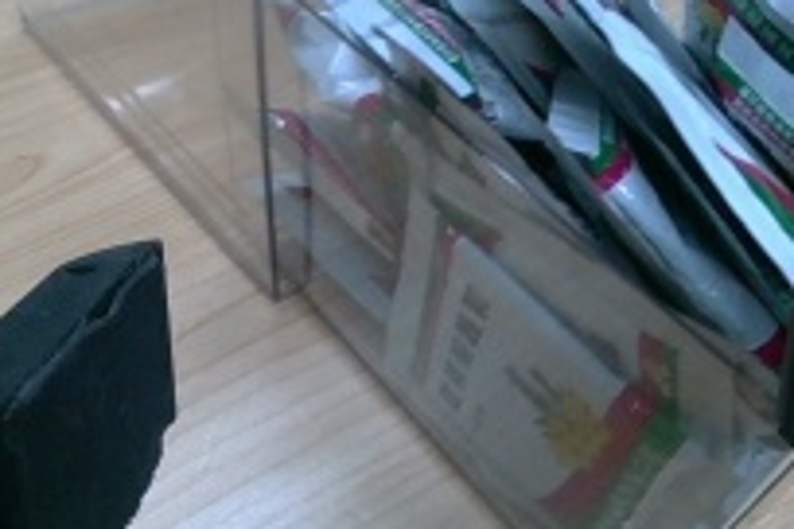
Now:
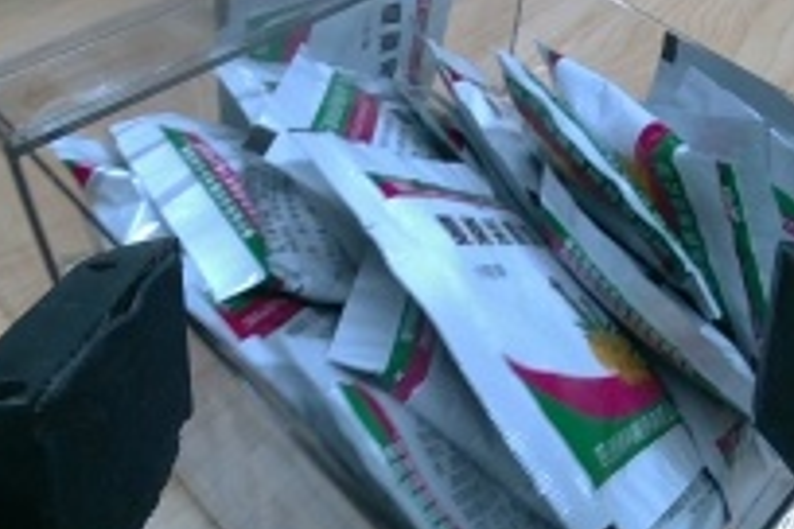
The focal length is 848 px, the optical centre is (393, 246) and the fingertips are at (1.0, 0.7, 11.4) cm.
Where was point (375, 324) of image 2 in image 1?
[584, 121]
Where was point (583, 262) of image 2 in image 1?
[758, 108]
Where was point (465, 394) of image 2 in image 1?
[665, 189]
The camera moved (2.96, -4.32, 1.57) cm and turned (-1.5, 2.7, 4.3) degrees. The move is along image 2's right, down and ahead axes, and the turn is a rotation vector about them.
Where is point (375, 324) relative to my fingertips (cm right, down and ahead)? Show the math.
Match in image 1: (584, 121)
Lens distortion: small
Without the rotation = (584, 121) rotated by (1.5, -2.7, -4.3) degrees = (533, 87)
Parallax in y = 87 - 324 = -237 px
Pixels from centre = 87 - 246 = -159 px
Depth = (focal length * move down - pixels from centre * move ahead) / parallax = (848 * (-4.32) - (-159) * 1.57) / (-237) = (-3663.36 - (-249.63)) / (-237) = -3413.73 / (-237) = 14.4 cm
Right of the camera = (x - centre x) * depth / focal length = (375 - 393) * 14.4 / 848 = -0.3 cm
Down from the camera = (y - centre y) * depth / focal length = (324 - 246) * 14.4 / 848 = 1.3 cm
Offset = (right, down, depth) - fingertips = (-0.3, 1.3, 14.4) - (1.0, 0.7, 11.4) = (-1.3, 0.6, 3.0) cm
Would the fingertips close on that exact spot? no
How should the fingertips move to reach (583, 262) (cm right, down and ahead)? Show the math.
Match in image 1: (758, 108)
Lens distortion: small
Without the rotation = (758, 108) rotated by (1.5, -2.7, -4.3) degrees = (701, 63)
Parallax in y = 63 - 262 = -199 px
Pixels from centre = 63 - 246 = -183 px
Depth = (focal length * move down - pixels from centre * move ahead) / parallax = (848 * (-4.32) - (-183) * 1.57) / (-199) = (-3663.36 - (-287.31)) / (-199) = -3376.05 / (-199) = 17.0 cm
Right of the camera = (x - centre x) * depth / focal length = (583 - 393) * 17.0 / 848 = 3.8 cm
Down from the camera = (y - centre y) * depth / focal length = (262 - 246) * 17.0 / 848 = 0.3 cm
Offset = (right, down, depth) - fingertips = (3.8, 0.3, 17.0) - (1.0, 0.7, 11.4) = (2.8, -0.4, 5.6) cm
Would the fingertips close on that exact spot? no
